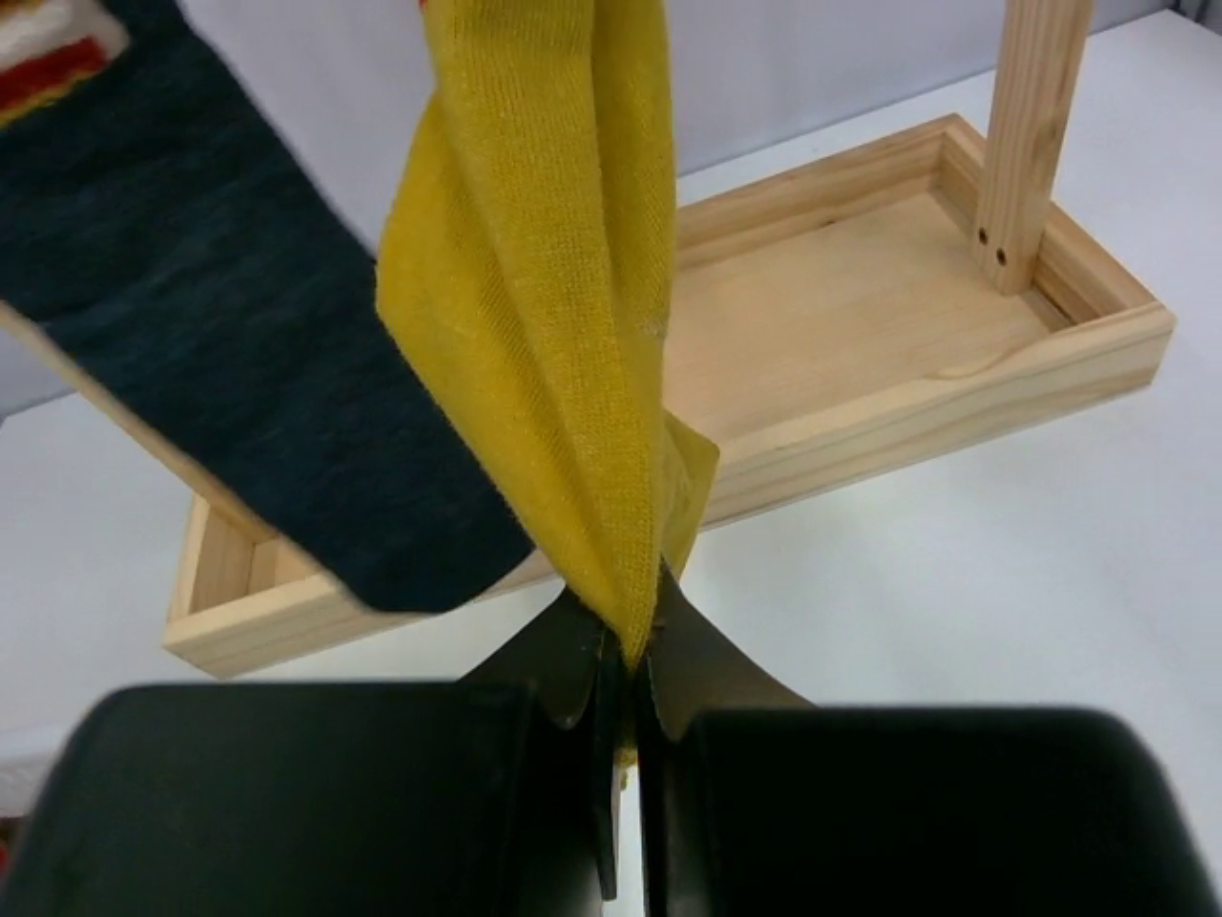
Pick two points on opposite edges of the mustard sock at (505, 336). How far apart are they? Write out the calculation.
Actual size ≈ 4.4 cm
Opposite edges: (401, 349), (668, 317)
Size in the image = sqrt((668 - 401)^2 + (349 - 317)^2) = 269 px
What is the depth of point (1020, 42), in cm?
37.2
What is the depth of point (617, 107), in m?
0.10
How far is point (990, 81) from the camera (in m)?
0.63
